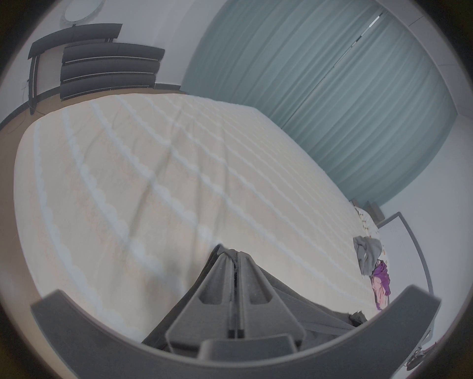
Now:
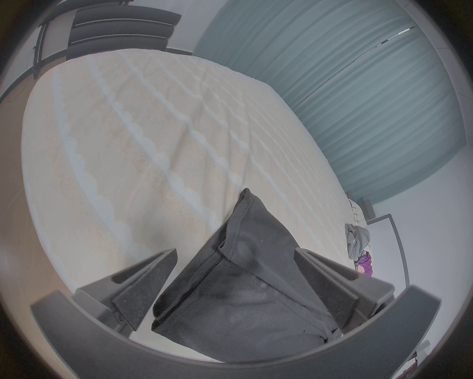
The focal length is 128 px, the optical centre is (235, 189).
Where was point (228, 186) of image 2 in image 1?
[197, 244]
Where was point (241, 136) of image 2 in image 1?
[216, 177]
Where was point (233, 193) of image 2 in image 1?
[203, 250]
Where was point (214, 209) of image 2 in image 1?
[179, 273]
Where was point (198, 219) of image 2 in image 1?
[161, 285]
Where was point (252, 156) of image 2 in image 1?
[228, 199]
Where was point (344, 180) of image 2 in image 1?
[347, 187]
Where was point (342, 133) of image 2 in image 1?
[335, 141]
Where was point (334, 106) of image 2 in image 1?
[323, 116]
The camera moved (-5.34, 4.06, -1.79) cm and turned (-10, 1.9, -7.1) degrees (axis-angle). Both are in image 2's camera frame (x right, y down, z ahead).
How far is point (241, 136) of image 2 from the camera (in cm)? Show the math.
Same point in image 1: (216, 177)
Lens distortion: small
Without the rotation = (216, 177) rotated by (10, -1.9, 7.1) degrees = (214, 151)
Shift in x = 214 - 241 = -27 px
Pixels from centre = 214 - 235 = -21 px
Depth = (focal length × move right - pixels from centre × move ahead) / shift = (128 × (-5.34) - (-21) × (-1.79)) / (-27) = (-683.52 - 37.59) / (-27) = -721.11 / (-27) = 26.7 cm
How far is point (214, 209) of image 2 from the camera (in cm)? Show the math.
Same point in image 1: (179, 273)
Lens distortion: too large to triangulate
Depth ≈ 15.5 cm
